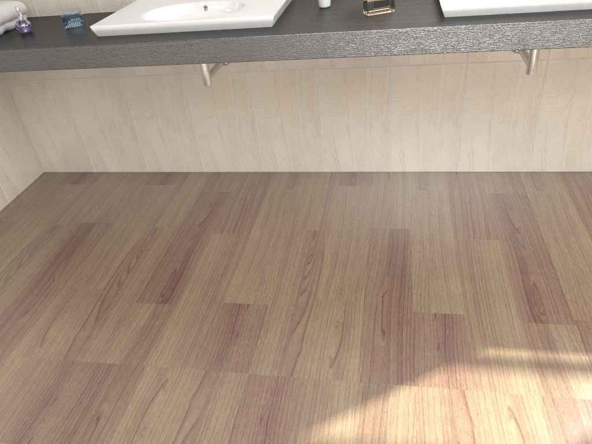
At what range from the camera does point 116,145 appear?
257cm

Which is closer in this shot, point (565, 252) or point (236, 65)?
point (565, 252)

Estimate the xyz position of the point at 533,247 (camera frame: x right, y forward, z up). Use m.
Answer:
(0.86, 1.86, -0.09)

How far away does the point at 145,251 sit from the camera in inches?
81.3

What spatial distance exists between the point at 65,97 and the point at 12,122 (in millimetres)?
304

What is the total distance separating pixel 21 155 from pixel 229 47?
149cm

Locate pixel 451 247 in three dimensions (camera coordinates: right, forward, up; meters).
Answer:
(0.58, 1.90, -0.10)

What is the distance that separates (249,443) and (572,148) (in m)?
1.80

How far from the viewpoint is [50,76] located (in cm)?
240

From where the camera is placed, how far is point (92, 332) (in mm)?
1718

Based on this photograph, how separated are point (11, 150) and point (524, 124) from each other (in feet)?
7.81

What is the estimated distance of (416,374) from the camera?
1.46m

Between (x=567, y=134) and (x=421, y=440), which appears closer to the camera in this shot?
(x=421, y=440)

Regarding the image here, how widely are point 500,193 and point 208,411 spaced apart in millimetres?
1484

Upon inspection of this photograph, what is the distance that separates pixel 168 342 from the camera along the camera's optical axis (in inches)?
64.9

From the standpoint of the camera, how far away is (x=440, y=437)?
129 cm

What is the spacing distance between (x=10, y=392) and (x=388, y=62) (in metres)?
1.80

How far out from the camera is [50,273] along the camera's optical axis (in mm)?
2005

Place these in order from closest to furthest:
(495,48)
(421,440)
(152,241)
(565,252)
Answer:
(421,440), (495,48), (565,252), (152,241)

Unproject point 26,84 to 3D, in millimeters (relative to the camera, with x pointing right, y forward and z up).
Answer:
(-1288, 2449, 659)

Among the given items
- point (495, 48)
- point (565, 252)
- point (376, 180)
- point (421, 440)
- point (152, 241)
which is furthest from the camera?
point (376, 180)

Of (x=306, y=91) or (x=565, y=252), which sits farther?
(x=306, y=91)

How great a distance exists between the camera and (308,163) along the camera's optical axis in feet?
8.03
